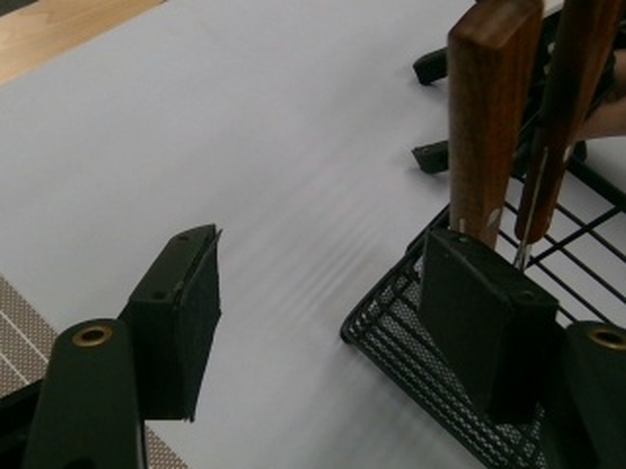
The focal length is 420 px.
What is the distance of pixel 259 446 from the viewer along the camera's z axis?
21.5 cm

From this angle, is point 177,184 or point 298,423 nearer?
point 298,423

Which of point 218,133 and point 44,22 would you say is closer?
point 218,133

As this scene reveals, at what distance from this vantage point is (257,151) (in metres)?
0.298

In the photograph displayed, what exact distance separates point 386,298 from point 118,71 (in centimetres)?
24.8

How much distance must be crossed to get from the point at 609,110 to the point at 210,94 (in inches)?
10.66

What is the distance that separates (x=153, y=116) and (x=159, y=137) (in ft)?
0.063

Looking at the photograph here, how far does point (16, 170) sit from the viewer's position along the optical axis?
246 mm

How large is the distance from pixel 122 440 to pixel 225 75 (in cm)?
31.4

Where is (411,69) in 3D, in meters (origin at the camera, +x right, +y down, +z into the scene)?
(0.086, -0.145, 0.378)

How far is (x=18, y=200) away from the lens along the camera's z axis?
0.238 meters

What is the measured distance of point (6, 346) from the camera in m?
0.204

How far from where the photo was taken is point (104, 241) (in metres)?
0.241

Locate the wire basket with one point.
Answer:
(621, 255)

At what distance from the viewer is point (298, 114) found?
322mm

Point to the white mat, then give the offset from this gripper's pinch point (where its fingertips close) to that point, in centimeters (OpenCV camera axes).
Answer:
(261, 147), offset (-3.9, -6.8, 18.7)

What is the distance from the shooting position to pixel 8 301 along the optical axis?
21.3 centimetres

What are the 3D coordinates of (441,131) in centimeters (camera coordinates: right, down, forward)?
(10.3, -8.3, 35.1)

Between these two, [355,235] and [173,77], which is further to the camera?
[173,77]
